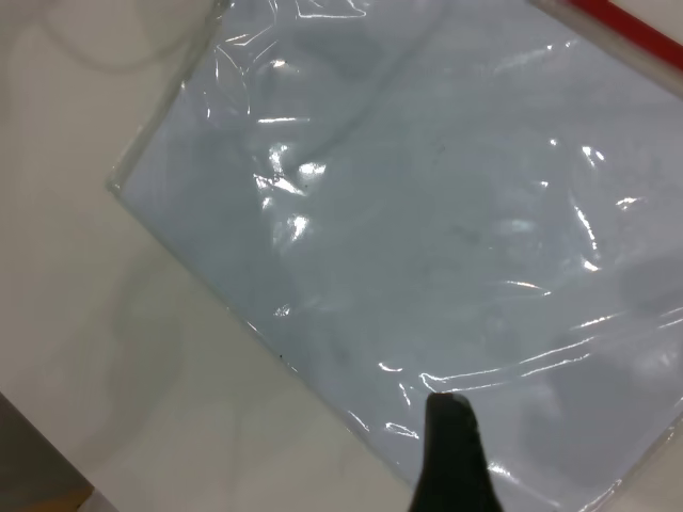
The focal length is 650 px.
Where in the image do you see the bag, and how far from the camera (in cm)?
(427, 213), 32.1 cm

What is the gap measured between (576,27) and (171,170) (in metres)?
0.228

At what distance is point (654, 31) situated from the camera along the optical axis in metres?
0.288

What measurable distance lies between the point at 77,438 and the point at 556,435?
0.277 metres

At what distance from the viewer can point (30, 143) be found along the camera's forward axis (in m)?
0.423

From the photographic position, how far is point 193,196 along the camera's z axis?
0.373m

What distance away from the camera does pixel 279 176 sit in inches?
13.90

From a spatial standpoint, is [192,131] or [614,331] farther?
[192,131]

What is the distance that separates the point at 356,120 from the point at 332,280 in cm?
8.4

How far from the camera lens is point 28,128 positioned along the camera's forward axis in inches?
16.72

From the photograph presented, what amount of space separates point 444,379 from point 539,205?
93 millimetres

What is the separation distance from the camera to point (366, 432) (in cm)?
32.7

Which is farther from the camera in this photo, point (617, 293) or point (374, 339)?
point (374, 339)

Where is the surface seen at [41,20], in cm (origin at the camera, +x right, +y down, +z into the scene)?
(-19.1, -15.7, 42.6)

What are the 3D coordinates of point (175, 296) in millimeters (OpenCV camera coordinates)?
(-92, 20, 375)

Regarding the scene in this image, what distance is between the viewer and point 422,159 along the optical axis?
1.061 feet

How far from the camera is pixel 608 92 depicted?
29.4 centimetres
